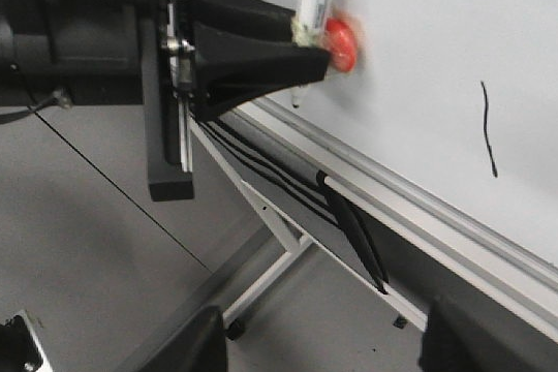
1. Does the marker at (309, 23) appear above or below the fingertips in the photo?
above
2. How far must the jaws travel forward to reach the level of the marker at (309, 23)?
~6.8 inches
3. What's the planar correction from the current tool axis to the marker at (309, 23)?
left: 0.3 inches and up: 2.6 inches
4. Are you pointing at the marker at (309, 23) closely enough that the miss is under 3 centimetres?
no
